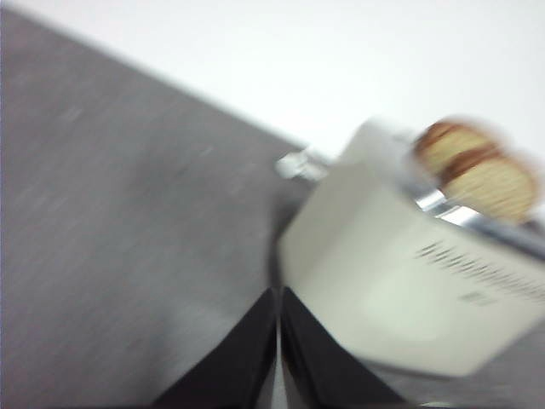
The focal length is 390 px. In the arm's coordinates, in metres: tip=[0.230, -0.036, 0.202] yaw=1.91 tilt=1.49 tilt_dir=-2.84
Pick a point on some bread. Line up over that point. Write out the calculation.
Bread: at (501, 188)
Where the gripper would land: below the image
Gap right in the image ≈ 0.191 m
Gap up in the image ≈ 0.204 m
Image right, in the arm's axes = (cos(yaw), sin(yaw)) = (cos(1.91), sin(1.91)) = (-0.333, 0.943)
Image up, in the arm's axes = (-sin(yaw), cos(yaw)) = (-0.943, -0.333)
Move = gap right * image right + gap up * image up = 0.191 * (-0.333, 0.943) + 0.204 * (-0.943, -0.333) = (-0.256, 0.112) m
Goal = tip + move = (0.230, -0.036) + (-0.256, 0.112) = (-0.026, 0.076) m
Length of the move = sqrt((-0.256)^2 + 0.112^2) = 0.279 m
Lined up before the move (within 0.02 m)? 0.279 >= 0.02, so no
